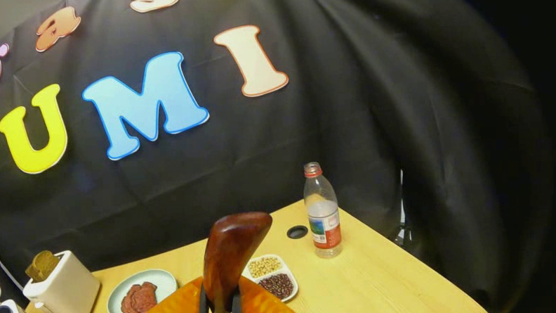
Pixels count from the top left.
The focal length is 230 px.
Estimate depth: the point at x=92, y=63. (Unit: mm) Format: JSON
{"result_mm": 518}
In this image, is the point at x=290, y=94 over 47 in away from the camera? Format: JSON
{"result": false}
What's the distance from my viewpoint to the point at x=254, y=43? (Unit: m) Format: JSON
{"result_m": 0.70}
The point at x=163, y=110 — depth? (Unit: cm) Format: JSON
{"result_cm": 63}
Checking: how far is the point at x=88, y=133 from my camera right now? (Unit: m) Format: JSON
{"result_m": 0.55}
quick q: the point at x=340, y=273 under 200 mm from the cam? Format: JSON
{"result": false}
